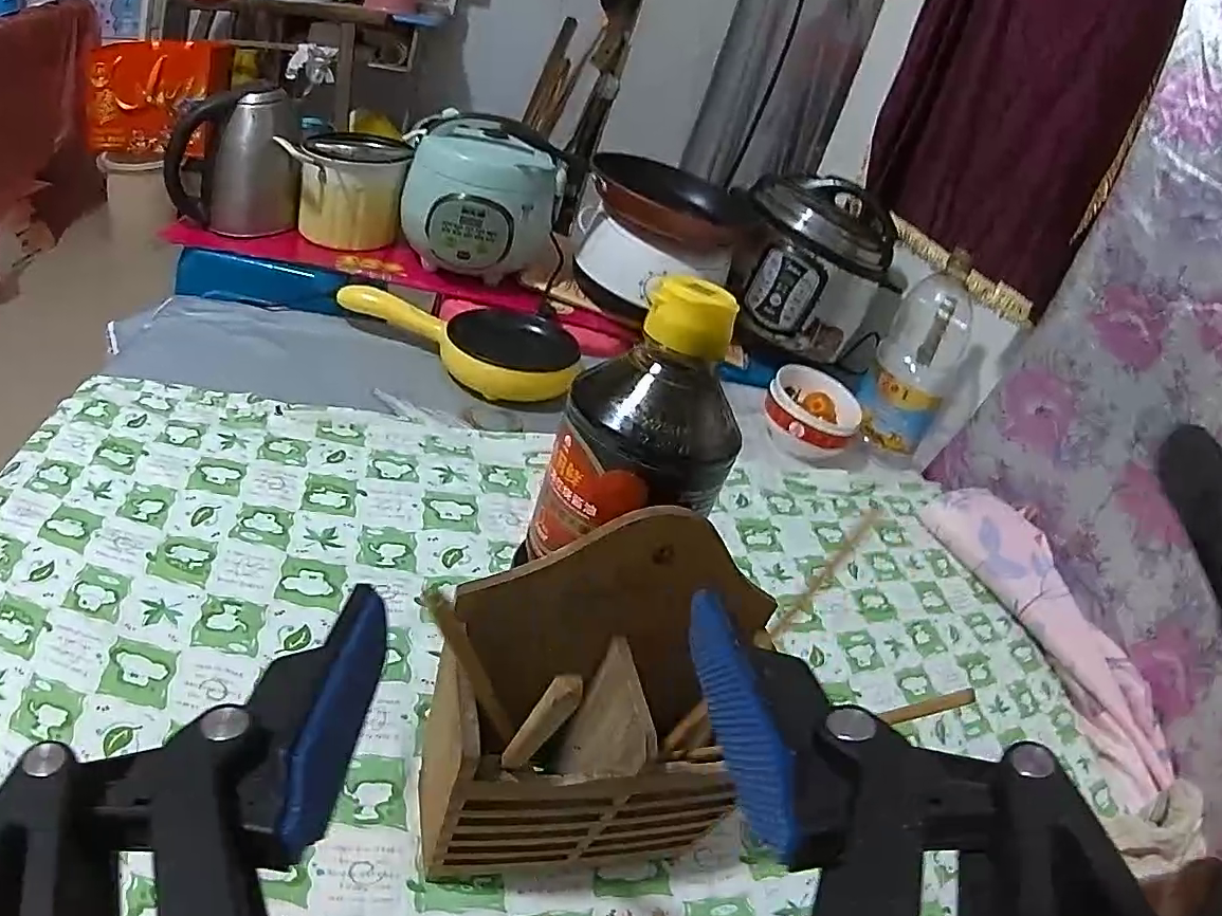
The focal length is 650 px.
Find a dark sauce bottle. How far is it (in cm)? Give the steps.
Location: (640, 444)
Endpoints: (565, 408), (734, 462)
Span in pixels = √((734 - 565)² + (462 - 408)²) = 177 px
Physical span ≈ 6.9 cm
Depth = focal length × physical span / span in pixels = 650 × 6.9 / 177 = 25.3 cm
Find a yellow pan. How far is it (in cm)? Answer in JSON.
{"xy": [497, 349], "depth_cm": 66.1}
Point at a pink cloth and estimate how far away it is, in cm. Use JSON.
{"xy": [1058, 614], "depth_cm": 48.9}
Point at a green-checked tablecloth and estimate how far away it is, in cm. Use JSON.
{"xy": [169, 550], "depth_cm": 37.8}
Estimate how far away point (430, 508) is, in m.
0.49
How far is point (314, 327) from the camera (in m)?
0.70
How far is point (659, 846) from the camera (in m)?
0.27
